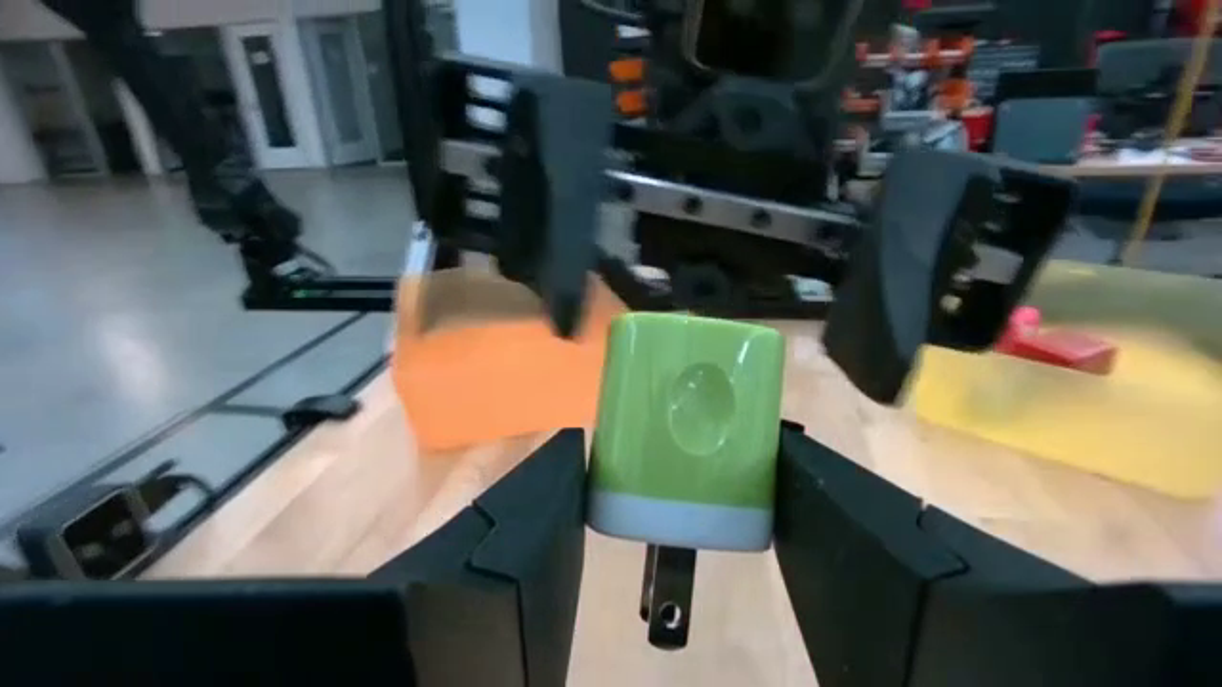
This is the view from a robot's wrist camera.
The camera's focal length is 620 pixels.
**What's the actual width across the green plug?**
2.9 cm

